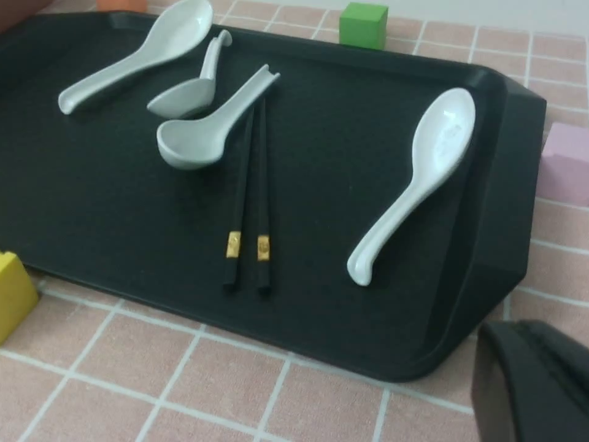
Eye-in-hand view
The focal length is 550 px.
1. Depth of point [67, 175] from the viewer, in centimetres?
It's roughly 37.4 centimetres from the lens.
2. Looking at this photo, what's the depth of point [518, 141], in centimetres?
Looks like 35.3 centimetres.
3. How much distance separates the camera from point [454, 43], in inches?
Its depth is about 20.5 inches.
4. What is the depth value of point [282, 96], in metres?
I'd estimate 0.447 metres.
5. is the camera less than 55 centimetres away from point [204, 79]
Yes
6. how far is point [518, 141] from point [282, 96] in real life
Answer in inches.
approx 7.2 inches
